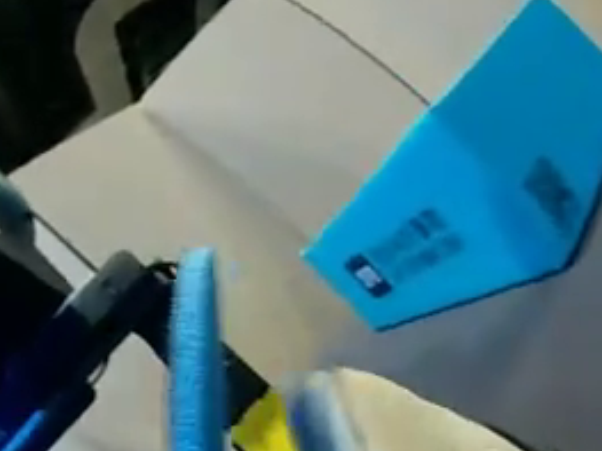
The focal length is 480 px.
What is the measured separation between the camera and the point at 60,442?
1533 mm

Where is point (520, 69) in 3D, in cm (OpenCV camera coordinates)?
(18.9, -14.1, 36.6)

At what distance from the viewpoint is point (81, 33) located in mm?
4464

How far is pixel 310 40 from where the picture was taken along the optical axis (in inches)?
79.17

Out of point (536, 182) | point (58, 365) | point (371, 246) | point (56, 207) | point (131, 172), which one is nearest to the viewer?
point (58, 365)

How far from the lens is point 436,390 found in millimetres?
335

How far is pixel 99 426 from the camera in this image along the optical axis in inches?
59.33

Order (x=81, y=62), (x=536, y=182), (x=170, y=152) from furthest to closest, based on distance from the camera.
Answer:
(x=81, y=62)
(x=170, y=152)
(x=536, y=182)

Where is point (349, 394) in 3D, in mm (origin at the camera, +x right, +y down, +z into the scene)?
(10, 32, 89)

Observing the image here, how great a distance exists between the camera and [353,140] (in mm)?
1982

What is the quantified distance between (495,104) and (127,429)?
159.3 cm

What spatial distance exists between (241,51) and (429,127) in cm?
184.9

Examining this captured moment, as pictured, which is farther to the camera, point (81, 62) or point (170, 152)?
point (81, 62)

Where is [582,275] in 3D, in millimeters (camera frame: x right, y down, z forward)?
(190, 17, 283)

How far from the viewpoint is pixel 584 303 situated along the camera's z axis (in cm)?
25.6

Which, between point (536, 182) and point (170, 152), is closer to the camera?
point (536, 182)

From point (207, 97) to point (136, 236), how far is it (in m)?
0.730

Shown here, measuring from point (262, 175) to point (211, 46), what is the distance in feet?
2.050

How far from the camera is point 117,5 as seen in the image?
460.4 centimetres

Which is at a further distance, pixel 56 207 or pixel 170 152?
pixel 170 152

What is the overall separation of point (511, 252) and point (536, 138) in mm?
91

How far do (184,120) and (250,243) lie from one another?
2.067 ft

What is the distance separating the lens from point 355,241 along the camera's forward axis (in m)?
0.515
